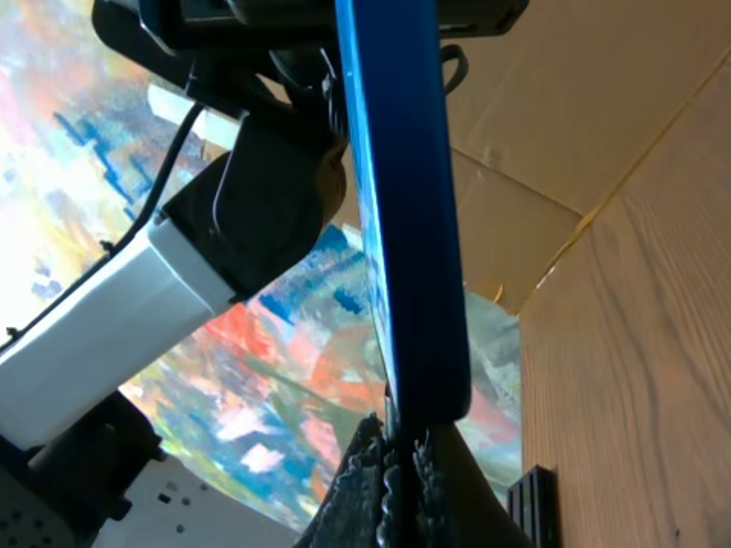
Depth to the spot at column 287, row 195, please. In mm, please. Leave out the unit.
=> 212
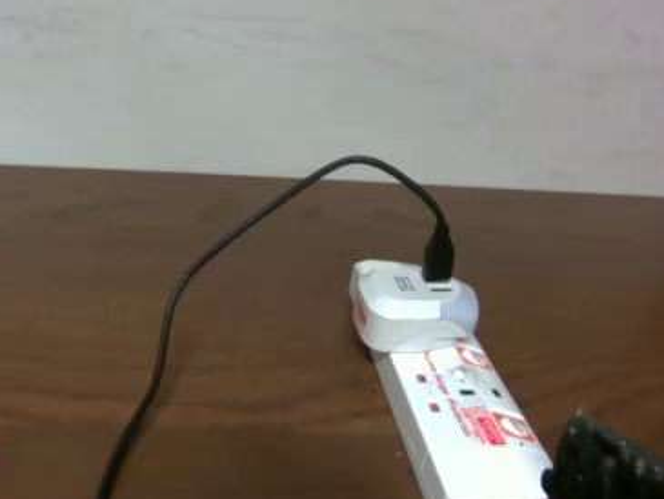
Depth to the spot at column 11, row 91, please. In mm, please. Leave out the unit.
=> 536
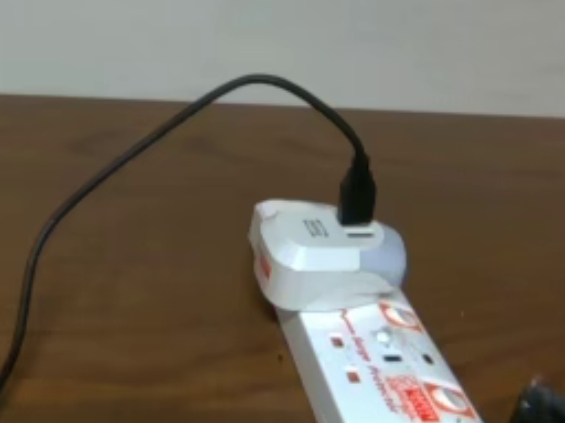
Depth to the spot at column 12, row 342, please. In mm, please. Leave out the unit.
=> 328
